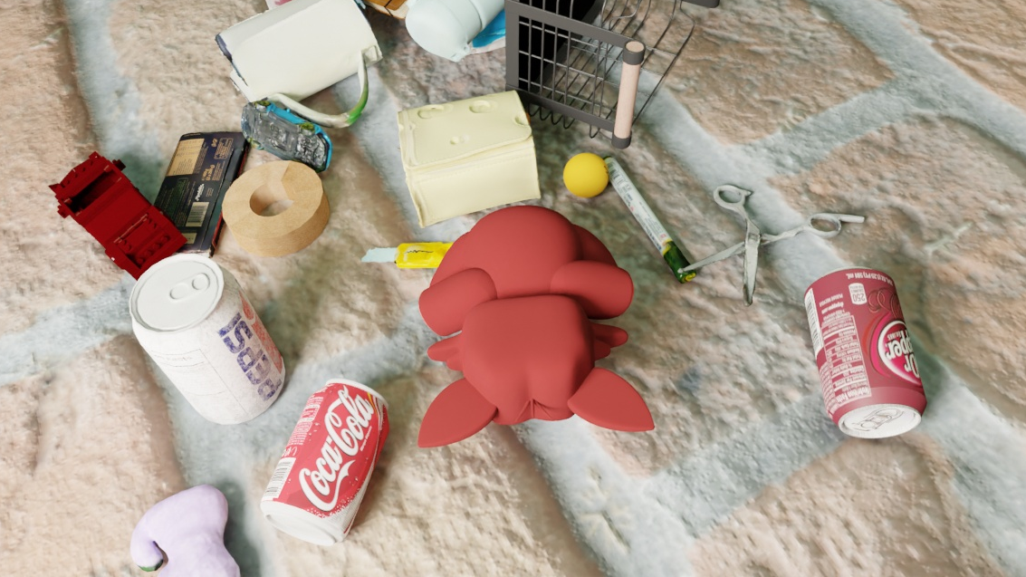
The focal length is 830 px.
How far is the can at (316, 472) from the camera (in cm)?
59.4
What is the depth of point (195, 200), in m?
0.789
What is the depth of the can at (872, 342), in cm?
59.8
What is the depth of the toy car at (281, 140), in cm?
80.8
